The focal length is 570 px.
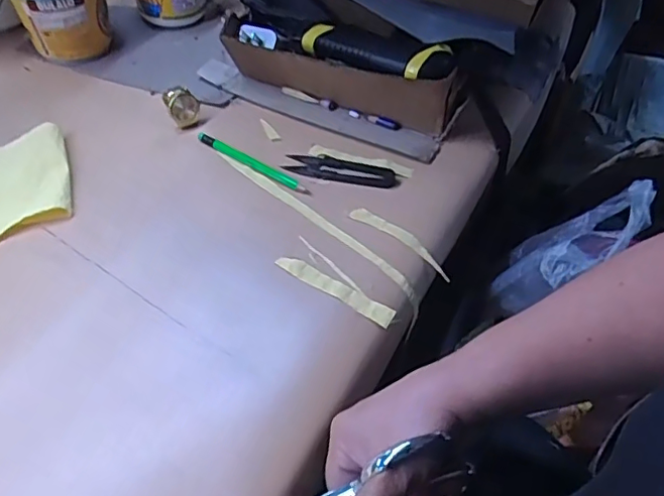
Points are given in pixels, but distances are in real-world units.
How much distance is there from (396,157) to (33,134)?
31.2 cm

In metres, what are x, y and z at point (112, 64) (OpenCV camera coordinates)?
(-0.227, -0.190, 0.592)

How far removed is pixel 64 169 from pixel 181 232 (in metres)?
0.119

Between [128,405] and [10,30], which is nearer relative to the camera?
[128,405]

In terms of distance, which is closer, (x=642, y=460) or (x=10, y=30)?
(x=642, y=460)

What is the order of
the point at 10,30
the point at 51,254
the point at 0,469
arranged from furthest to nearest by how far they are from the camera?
1. the point at 10,30
2. the point at 51,254
3. the point at 0,469

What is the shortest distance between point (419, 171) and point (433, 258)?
9.1 cm

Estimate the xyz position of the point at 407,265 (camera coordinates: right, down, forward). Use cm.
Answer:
(5.7, 1.3, 43.4)

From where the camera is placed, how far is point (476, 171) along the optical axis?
0.510 m

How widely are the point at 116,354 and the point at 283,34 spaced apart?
0.337 m

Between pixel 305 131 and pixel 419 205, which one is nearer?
pixel 419 205

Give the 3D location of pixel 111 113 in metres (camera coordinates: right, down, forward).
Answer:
(-0.207, -0.126, 0.537)

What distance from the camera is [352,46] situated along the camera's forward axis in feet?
1.639

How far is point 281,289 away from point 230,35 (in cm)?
25.3

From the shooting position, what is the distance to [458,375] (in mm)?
298

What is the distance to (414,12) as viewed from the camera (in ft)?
1.569

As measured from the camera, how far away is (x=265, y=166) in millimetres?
491

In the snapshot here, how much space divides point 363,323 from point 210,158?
0.213 m

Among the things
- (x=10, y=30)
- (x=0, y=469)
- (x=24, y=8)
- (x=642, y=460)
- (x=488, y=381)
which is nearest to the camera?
(x=642, y=460)

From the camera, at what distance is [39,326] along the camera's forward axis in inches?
15.54

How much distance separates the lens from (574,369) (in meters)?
0.290

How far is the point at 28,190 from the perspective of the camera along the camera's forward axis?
18.15 inches

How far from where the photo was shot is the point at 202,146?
0.511 meters
